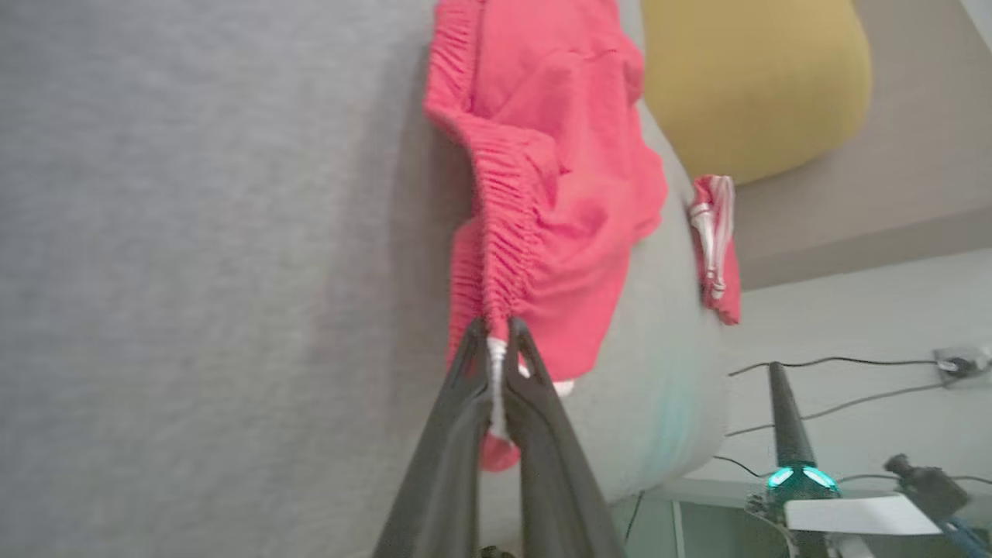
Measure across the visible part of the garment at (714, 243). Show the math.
Real size ≈ 20.3 cm
Edges: (710, 174), (719, 316)
Size in pixels = √((719 − 710)² + (316 − 174)²) = 142 px
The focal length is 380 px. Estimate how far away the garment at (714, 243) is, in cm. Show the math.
Depth = focal length × real size ÷ size in pixels = 380 × 20.3 ÷ 142 = 54.3 cm
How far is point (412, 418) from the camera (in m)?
0.151
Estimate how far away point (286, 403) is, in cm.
11.8
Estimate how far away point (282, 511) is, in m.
0.117
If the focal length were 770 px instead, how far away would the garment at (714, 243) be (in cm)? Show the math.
Depth = focal length × real size ÷ size in pixels = 770 × 20.3 ÷ 142 = 110.1 cm
